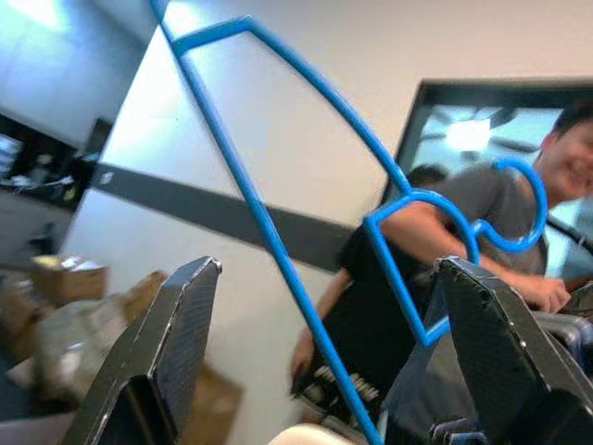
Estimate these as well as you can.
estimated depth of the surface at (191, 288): 9 centimetres
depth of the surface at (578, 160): 84 centimetres
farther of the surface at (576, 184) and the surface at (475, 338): the surface at (576, 184)
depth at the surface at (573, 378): 7 centimetres
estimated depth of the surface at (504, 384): 8 centimetres
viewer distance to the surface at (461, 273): 10 centimetres
